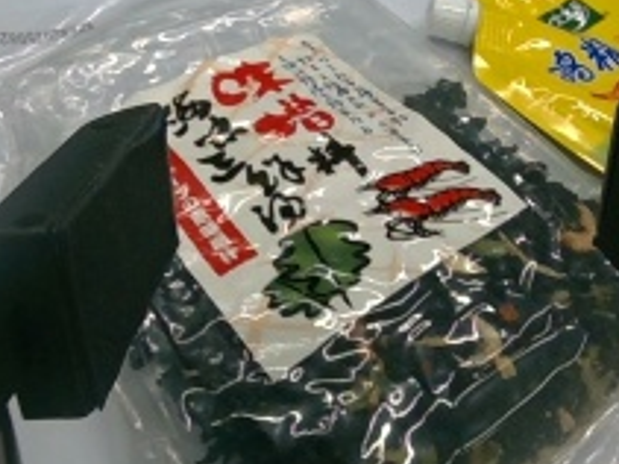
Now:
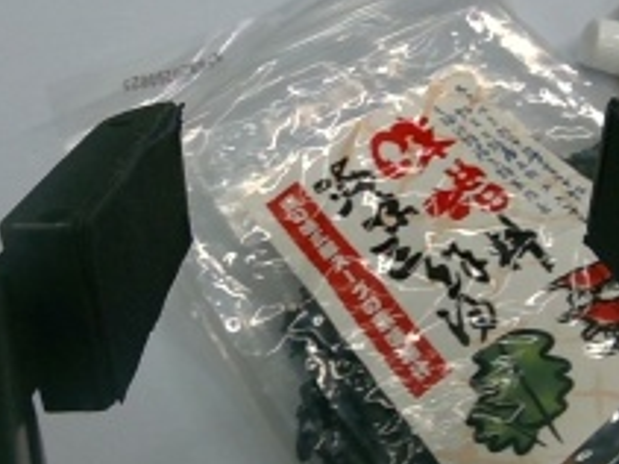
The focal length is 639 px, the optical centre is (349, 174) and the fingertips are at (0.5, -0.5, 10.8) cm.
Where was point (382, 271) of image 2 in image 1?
[206, 177]
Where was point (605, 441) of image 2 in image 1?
[394, 307]
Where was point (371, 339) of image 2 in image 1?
[186, 231]
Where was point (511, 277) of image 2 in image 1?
[325, 180]
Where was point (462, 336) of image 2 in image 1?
[271, 225]
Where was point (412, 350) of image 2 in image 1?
[222, 238]
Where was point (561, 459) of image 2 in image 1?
[349, 321]
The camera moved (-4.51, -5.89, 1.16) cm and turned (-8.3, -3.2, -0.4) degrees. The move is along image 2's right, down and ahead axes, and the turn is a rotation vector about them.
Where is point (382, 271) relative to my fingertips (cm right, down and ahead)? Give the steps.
In image 1: (206, 177)
Lens distortion: small
Corrected for the turn = (206, 177) rotated by (8.3, 3.2, 0.4) degrees = (242, 83)
Shift in y = 83 − 271 = -188 px
Pixels from centre = 83 − 174 = -91 px
Depth = (focal length × move down − pixels from centre × move ahead) / shift = (639 × (-5.89) − (-91) × 1.16) / (-188) = (-3763.71 − (-105.56)) / (-188) = -3658.15 / (-188) = 19.5 cm
Right of the camera = (x − centre x) × depth / focal length = (382 − 349) × 19.5 / 639 = 1.0 cm
Down from the camera = (y − centre y) × depth / focal length = (271 − 174) × 19.5 / 639 = 3.0 cm
From the fingertips = (right, down, depth) − fingertips = (1.0, 3.0, 19.5) − (0.5, -0.5, 10.8) = (0.5, 3.5, 8.7) cm
Between the fingers? no
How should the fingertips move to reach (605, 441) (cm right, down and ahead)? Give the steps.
In image 1: (394, 307)
Lens distortion: small
Corrected for the turn = (394, 307) rotated by (8.3, 3.2, 0.4) degrees = (428, 213)
Shift in y = 213 − 441 = -228 px
Pixels from centre = 213 − 174 = 39 px
Depth = (focal length × move down − pixels from centre × move ahead) / shift = (639 × (-5.89) − 39 × 1.16) / (-228) = (-3763.71 − 45.24) / (-228) = -3808.95 / (-228) = 16.7 cm
Right of the camera ≈ 6.8 cm
Down from the camera ≈ 7.1 cm
From the fingertips = (right, down, depth) − fingertips = (6.8, 7.1, 16.7) − (0.5, -0.5, 10.8) = (6.3, 7.6, 5.9) cm
Between the fingers? no
